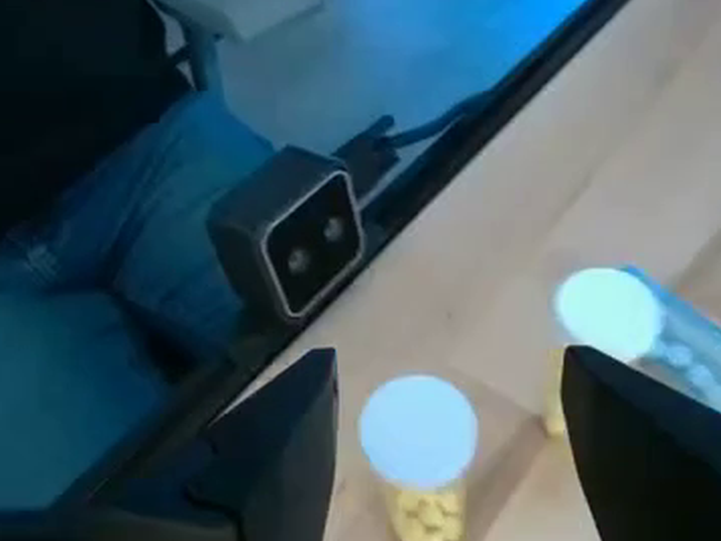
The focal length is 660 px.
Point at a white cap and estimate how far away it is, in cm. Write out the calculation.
Position in the image: (419, 424)
Endpoints: (360, 433), (477, 433)
Apparent size = 477 - 360 = 117 px
Actual size ≈ 2.7 cm
Depth = focal length · actual size / apparent size = 660 · 2.7 / 117 = 15.2 cm
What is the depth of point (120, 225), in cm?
46.1
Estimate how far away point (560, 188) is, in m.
0.285
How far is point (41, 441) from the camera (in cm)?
41.9
